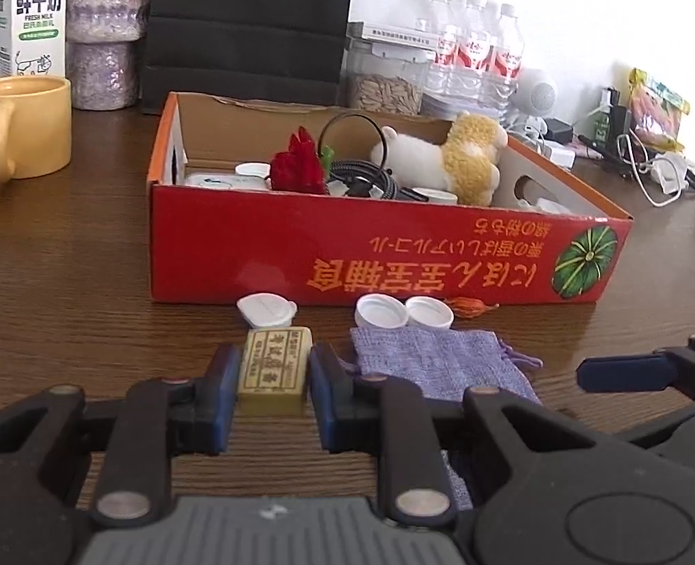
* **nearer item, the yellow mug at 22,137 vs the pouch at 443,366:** the pouch
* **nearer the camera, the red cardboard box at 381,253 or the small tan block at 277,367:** the small tan block
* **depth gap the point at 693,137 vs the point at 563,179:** 0.572 m
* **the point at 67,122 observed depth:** 0.391 m
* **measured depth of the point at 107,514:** 0.056 m
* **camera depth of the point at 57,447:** 0.072 m
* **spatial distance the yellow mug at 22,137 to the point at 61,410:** 0.369 m
